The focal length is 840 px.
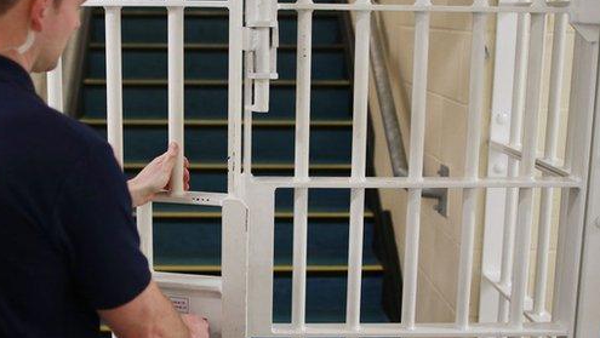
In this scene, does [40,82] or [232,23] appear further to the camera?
[40,82]

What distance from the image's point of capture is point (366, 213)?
11.8 ft

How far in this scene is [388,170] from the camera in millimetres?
3499

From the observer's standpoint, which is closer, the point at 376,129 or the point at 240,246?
the point at 240,246

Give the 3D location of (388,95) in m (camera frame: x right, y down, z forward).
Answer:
(0.34, -0.29, 3.35)

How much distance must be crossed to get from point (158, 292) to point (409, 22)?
2205 millimetres

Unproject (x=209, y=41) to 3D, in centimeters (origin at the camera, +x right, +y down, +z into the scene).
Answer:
(-48, -67, 442)

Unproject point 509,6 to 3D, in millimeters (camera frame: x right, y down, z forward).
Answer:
(459, -358, 1939)

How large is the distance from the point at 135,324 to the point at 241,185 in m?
0.51

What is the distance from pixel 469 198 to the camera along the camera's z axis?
1963 mm

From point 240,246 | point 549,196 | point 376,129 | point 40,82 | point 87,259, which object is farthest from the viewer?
point 376,129

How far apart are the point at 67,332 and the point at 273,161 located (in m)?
2.59

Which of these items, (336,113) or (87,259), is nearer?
(87,259)

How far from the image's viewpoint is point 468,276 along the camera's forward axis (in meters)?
1.98

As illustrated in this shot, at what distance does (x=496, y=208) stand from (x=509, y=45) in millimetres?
484

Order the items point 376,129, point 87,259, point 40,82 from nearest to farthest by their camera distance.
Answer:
point 87,259 < point 40,82 < point 376,129

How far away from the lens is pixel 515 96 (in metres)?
2.38

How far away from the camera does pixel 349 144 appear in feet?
12.9

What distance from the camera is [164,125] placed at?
3.75 metres

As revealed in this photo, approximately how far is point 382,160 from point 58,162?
2542mm

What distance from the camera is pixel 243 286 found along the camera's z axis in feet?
5.50

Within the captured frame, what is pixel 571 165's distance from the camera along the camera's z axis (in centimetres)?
195

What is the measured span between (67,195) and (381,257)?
245 cm
